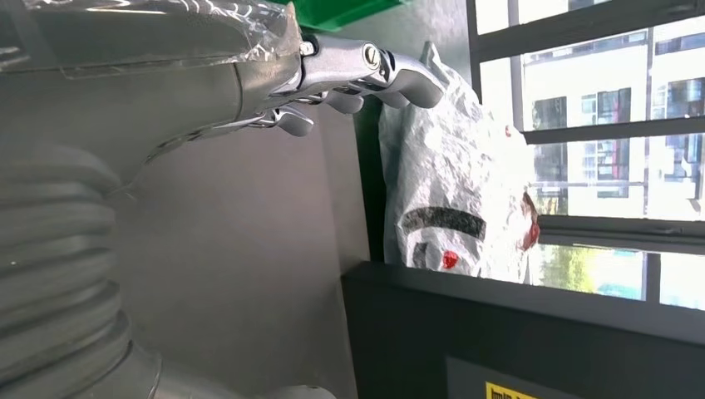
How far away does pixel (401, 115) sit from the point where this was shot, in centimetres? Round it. Depth: 37 cm.
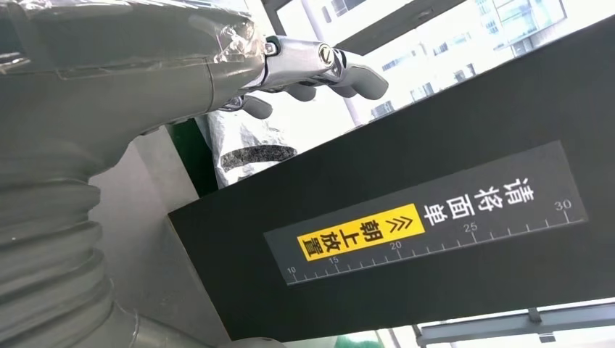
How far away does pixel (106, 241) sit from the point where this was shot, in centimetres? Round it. Depth: 23 cm.
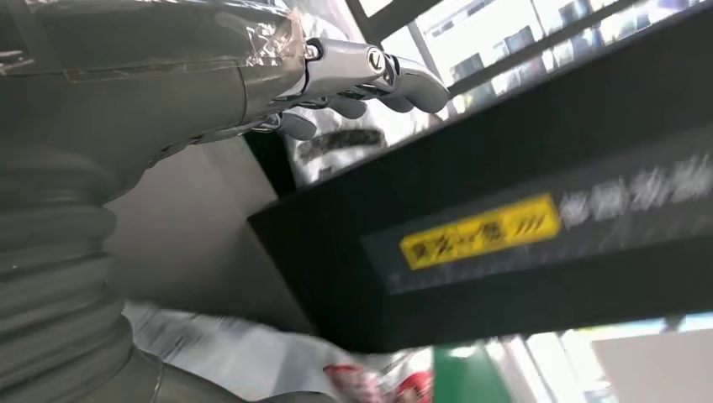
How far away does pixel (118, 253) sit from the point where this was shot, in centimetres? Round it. Depth: 21 cm.
